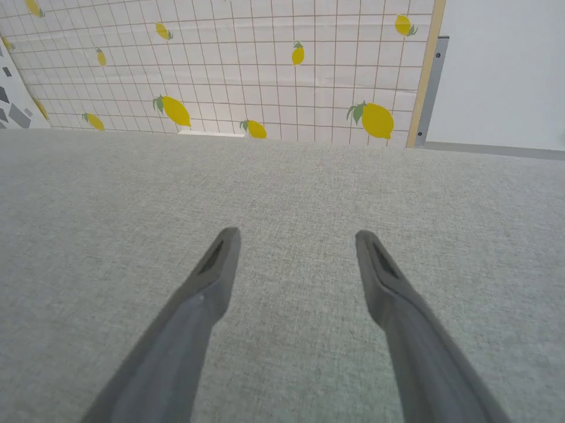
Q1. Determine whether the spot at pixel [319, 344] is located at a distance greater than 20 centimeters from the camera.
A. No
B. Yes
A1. A

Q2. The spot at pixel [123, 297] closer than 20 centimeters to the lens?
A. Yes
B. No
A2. A

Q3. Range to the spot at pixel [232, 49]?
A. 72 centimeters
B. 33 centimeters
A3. A

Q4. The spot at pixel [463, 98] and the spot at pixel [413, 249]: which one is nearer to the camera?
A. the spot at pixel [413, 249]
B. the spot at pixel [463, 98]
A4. A

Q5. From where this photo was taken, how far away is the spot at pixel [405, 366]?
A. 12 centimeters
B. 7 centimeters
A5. B

